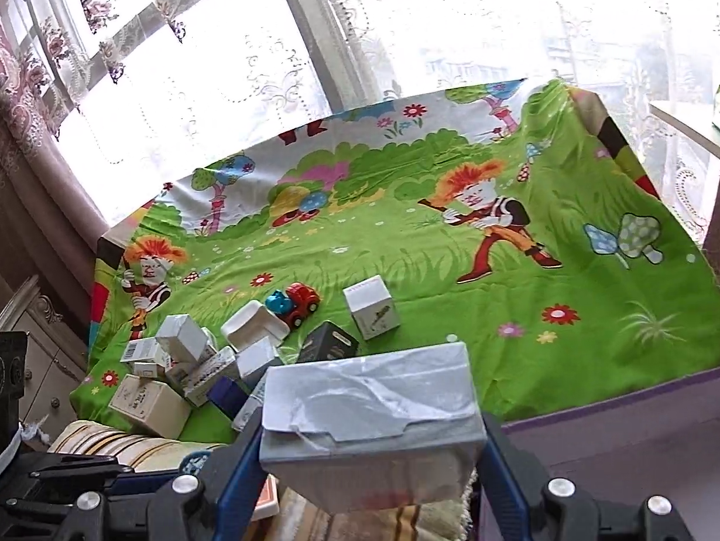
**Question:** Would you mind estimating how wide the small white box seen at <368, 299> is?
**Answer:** about 4.1 centimetres

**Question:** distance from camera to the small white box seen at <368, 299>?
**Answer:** about 34.4 centimetres

